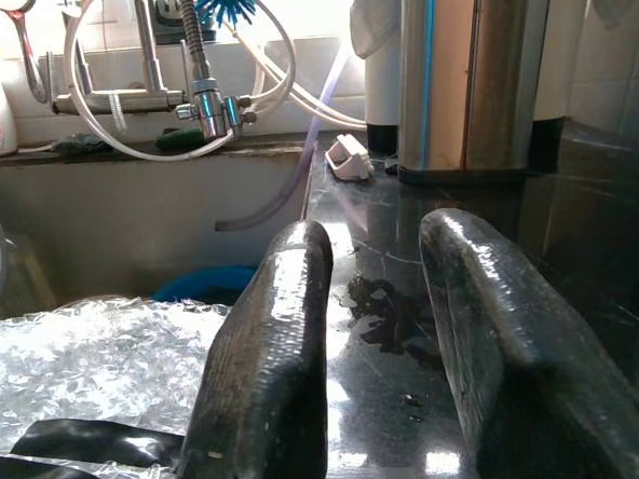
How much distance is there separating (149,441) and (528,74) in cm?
33.1

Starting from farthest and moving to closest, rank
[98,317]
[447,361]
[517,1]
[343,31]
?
[343,31] > [517,1] > [98,317] > [447,361]

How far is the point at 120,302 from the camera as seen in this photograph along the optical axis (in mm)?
167

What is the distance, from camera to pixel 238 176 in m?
0.539

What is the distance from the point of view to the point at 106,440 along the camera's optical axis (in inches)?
4.71

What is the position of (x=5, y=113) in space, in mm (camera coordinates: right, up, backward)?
(-428, 171, -559)

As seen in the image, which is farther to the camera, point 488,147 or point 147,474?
point 488,147

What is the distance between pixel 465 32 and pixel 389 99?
0.122 meters

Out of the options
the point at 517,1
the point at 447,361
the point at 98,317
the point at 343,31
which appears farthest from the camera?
the point at 343,31

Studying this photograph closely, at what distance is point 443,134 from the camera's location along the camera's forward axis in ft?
1.081

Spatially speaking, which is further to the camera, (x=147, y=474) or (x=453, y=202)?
(x=453, y=202)

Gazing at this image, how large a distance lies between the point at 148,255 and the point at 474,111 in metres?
0.461

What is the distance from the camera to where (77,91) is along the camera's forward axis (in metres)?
0.506

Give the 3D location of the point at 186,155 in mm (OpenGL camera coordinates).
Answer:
(-166, 104, -519)

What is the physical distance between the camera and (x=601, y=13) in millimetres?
388

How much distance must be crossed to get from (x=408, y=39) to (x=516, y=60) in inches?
3.15

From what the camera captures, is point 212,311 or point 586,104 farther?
point 586,104

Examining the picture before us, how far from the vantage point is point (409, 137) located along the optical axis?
0.342 meters

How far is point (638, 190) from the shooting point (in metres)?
0.311

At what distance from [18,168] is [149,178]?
176 millimetres

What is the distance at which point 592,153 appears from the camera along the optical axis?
15.56 inches

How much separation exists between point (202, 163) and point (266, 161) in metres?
0.082

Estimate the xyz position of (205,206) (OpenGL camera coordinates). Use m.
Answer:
(-0.152, 0.044, -0.557)
